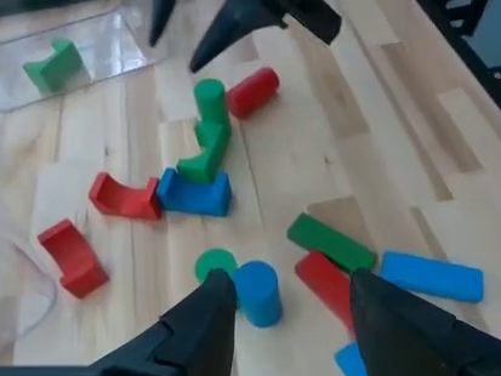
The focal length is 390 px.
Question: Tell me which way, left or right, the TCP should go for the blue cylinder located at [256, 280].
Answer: Left

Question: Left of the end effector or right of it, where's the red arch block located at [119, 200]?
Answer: Left

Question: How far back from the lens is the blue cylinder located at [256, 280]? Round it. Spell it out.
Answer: Ten inches

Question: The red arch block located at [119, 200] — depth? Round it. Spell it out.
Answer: Fifteen inches

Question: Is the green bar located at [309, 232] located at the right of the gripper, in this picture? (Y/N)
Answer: Y

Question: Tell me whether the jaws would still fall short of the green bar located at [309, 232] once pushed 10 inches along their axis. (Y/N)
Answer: N

